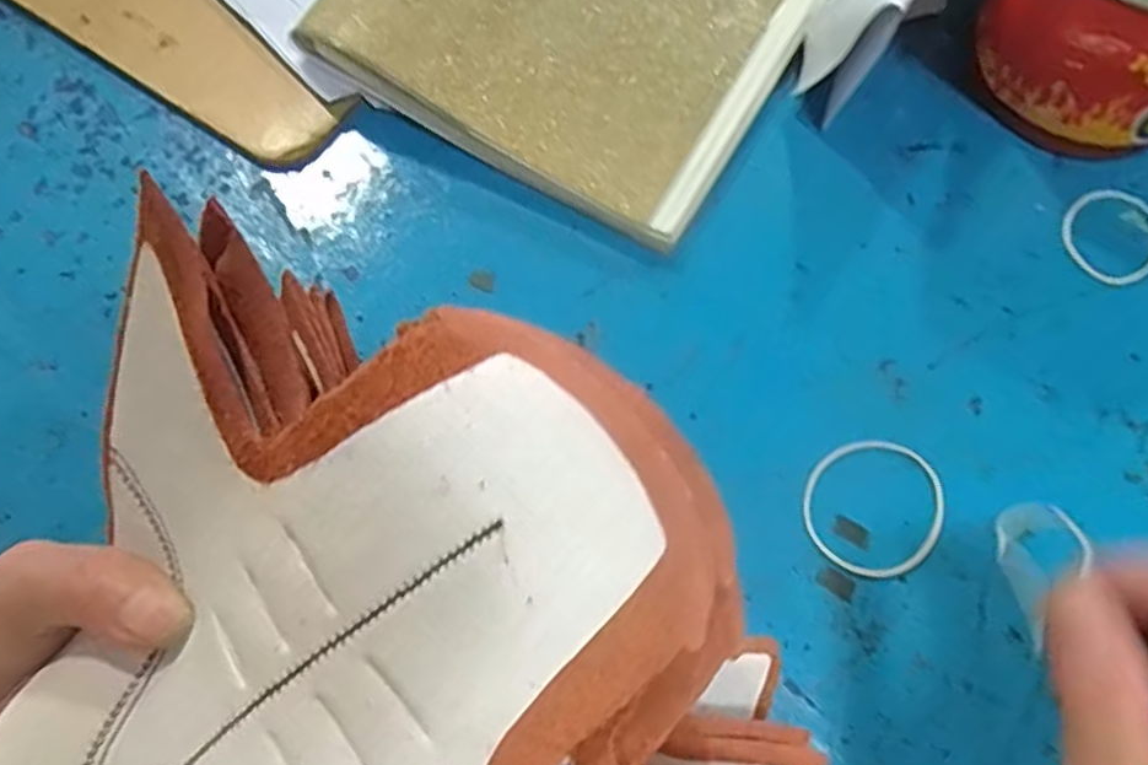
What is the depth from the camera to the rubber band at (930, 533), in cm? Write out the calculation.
Edges: (800, 511), (945, 511)
Physical size across the view ≈ 5.4 cm
Size in the image = 945 − 800 = 145 px
Focal length ≈ 830 px
Depth = focal length × physical size ÷ size in the image = 830 × 5.4 ÷ 145 = 30.9 cm
